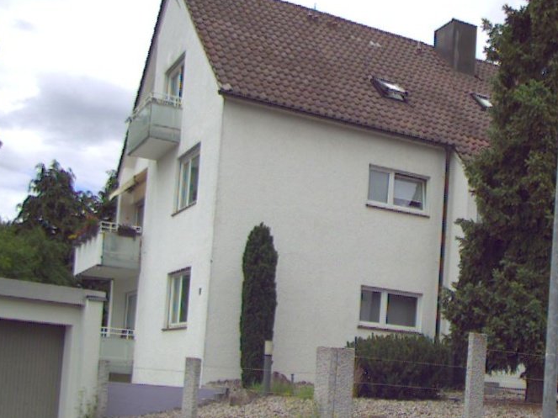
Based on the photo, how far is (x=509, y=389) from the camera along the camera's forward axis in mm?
16388

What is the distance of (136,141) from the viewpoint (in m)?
22.1

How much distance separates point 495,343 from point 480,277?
176 cm

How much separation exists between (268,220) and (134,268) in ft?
20.9

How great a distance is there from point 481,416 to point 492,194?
4.19 meters

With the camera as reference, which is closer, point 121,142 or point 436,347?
point 436,347

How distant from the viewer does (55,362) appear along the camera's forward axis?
14.2 meters

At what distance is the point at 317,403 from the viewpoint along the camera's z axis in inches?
383

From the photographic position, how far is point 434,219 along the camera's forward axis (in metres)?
20.1

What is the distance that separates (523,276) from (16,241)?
798 inches

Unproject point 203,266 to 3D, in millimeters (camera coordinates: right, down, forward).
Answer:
(-1584, 1183, 17796)

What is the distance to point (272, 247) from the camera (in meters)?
18.0

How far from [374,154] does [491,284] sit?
5.97 metres

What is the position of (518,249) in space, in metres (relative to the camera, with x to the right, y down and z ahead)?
(4.15, 0.66, 14.14)

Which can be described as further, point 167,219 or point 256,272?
point 167,219

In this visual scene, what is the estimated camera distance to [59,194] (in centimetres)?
3391

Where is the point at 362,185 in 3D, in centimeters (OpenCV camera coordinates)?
(198, -51, 1954)

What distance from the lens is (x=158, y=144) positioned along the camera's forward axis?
22.1 meters

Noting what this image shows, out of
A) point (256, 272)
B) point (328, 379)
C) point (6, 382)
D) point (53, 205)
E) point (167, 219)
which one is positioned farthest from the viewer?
point (53, 205)

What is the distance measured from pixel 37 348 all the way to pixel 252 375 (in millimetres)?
4548

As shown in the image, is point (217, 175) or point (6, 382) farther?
point (217, 175)

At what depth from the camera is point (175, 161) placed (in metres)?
21.2

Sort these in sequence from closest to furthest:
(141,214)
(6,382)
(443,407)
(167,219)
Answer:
(443,407)
(6,382)
(167,219)
(141,214)
